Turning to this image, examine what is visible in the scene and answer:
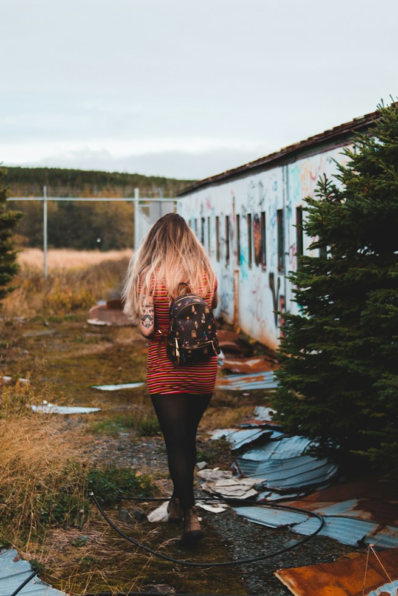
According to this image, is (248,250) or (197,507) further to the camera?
(248,250)

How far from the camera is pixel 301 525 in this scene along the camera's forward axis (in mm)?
5456

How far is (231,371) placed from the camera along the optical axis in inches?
480

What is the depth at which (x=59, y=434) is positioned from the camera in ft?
24.2

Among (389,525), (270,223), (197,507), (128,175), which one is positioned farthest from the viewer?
(128,175)

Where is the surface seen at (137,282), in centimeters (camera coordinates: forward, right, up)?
(520, -39, 10)

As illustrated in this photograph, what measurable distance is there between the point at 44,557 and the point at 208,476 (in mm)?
2304

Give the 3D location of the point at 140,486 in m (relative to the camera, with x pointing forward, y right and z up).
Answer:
(6.21, -0.46, -1.47)

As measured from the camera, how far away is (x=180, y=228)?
5154 mm

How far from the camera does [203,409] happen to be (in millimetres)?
5089

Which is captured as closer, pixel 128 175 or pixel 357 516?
pixel 357 516

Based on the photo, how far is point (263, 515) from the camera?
5.73 meters

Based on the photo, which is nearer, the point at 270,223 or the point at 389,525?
the point at 389,525

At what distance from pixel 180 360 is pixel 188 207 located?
61.9 feet

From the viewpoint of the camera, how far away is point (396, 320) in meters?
5.07

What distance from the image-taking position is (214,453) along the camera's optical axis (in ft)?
24.7

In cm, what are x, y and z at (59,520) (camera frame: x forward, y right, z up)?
(538, -94, -151)

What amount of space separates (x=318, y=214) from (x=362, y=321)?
981 mm

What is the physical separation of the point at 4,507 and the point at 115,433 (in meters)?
2.98

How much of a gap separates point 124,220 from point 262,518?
37.3 m

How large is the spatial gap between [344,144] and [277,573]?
269 inches

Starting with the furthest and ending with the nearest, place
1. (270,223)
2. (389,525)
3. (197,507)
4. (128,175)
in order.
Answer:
(128,175)
(270,223)
(197,507)
(389,525)

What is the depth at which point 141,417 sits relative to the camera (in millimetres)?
8867
